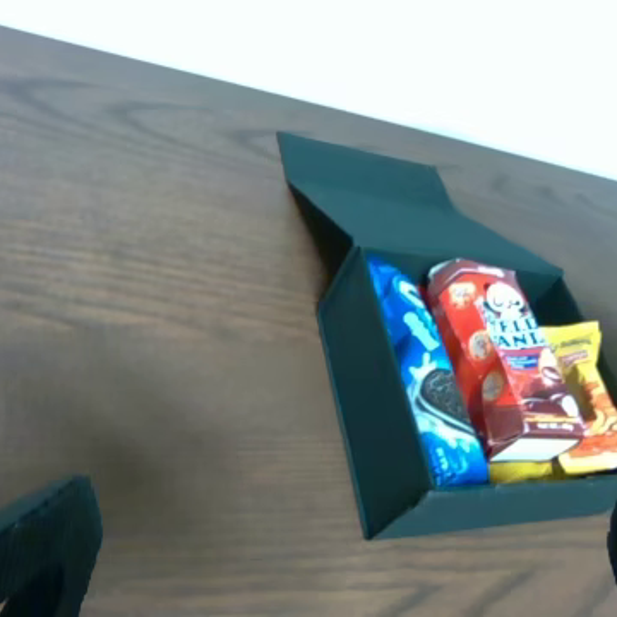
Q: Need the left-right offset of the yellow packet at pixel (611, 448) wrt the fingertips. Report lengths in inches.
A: Right by 6.9 inches
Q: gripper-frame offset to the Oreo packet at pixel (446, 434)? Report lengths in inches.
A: Right by 2.1 inches, then down by 5.0 inches, then forward by 6.9 inches
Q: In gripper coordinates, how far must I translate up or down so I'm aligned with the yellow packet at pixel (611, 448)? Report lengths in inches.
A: Down by 6.9 inches
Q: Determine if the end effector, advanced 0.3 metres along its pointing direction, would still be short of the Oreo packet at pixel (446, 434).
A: No
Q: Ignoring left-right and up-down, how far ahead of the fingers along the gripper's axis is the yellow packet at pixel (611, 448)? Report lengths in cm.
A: 22.2 centimetres
